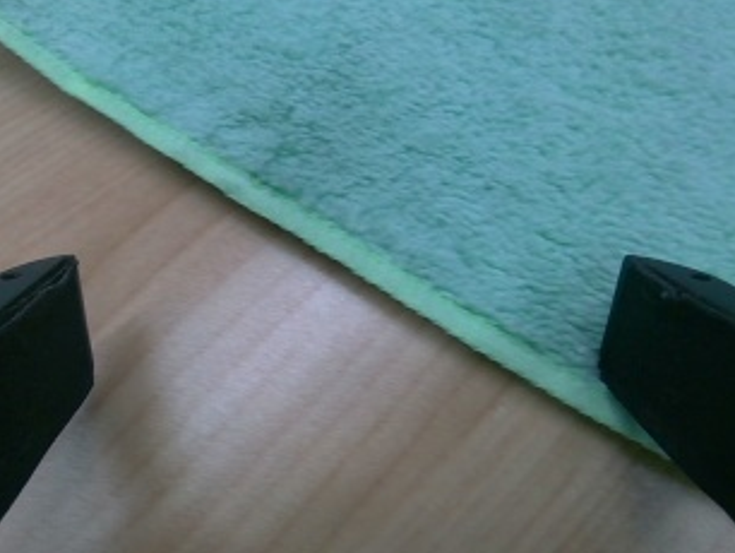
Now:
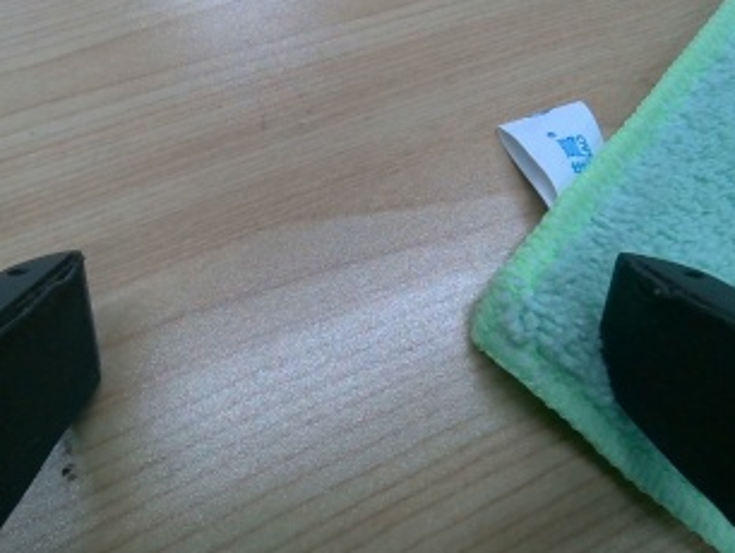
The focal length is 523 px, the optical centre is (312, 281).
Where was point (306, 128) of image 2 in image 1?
out of view
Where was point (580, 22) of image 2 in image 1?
out of view
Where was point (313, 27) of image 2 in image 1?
out of view
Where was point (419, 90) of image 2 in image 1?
out of view
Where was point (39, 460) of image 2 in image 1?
on the gripper
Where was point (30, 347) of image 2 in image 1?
on the gripper
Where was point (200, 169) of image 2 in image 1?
out of view
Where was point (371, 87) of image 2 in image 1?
out of view
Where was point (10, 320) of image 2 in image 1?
on the gripper
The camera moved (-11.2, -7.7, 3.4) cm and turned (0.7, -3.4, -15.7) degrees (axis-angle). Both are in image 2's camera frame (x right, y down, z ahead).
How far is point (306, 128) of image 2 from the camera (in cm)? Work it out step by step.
Same point in image 1: out of view, so can't triangulate
Depth ≈ 11.8 cm
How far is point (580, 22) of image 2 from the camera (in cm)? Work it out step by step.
Same point in image 1: out of view, so can't triangulate
Depth ≈ 13.4 cm
